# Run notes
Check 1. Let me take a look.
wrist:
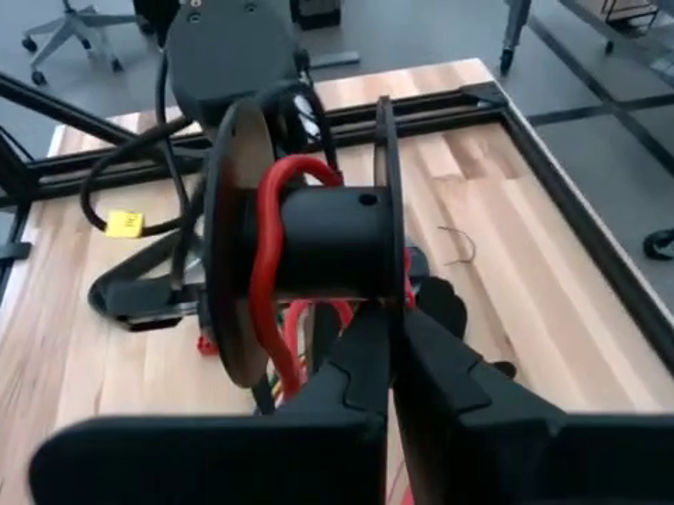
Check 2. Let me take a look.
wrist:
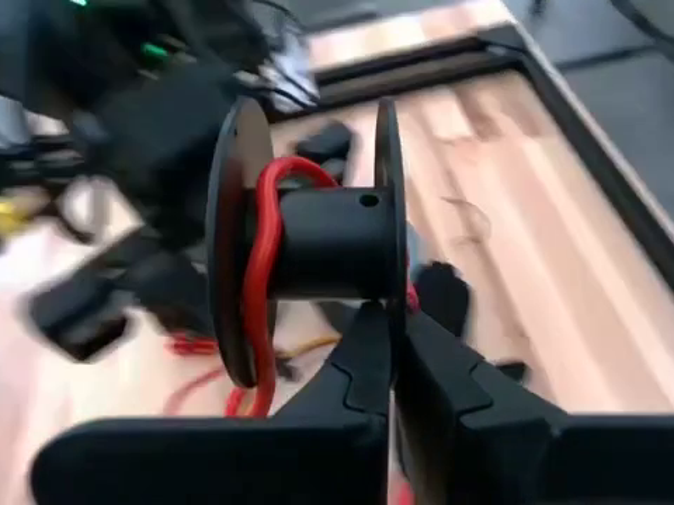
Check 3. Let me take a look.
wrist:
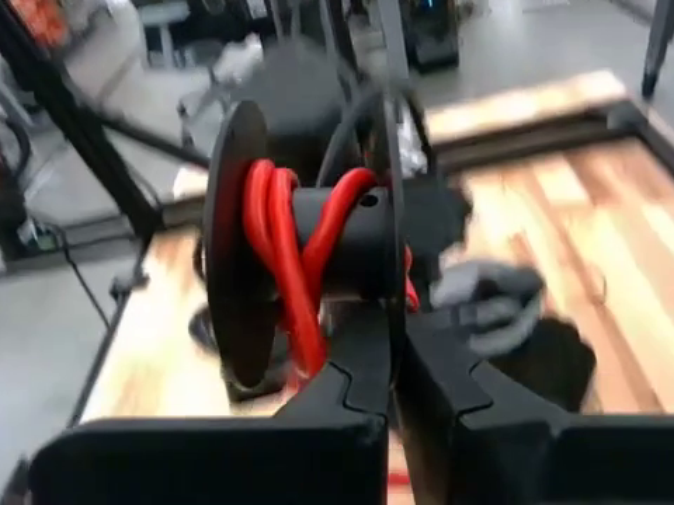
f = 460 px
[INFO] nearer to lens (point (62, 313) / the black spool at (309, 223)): black spool at (309, 223)
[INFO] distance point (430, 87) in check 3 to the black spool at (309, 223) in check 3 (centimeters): 258.9
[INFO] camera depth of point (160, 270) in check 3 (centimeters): 67.5
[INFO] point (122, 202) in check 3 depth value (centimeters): 68.4
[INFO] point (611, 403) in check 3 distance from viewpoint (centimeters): 38.7
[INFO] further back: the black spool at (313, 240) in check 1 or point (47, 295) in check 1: point (47, 295) in check 1
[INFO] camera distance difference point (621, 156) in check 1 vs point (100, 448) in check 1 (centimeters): 173.2
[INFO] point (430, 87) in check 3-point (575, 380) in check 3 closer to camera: point (575, 380) in check 3
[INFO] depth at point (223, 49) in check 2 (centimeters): 50.3
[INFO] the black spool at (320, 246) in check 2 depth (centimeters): 10.9
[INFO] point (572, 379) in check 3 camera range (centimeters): 37.0
